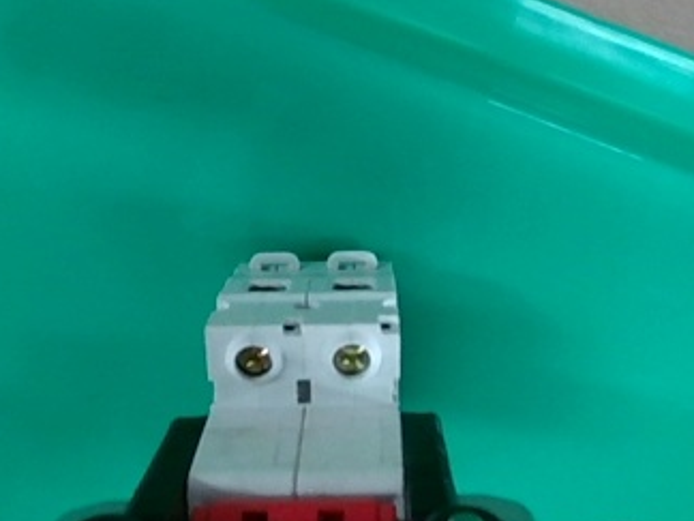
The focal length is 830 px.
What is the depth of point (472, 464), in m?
0.207
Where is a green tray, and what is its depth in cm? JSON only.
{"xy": [13, 69], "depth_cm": 19.1}
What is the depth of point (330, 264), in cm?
18.3
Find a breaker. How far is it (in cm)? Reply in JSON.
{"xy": [298, 477], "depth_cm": 13.3}
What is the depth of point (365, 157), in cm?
19.2
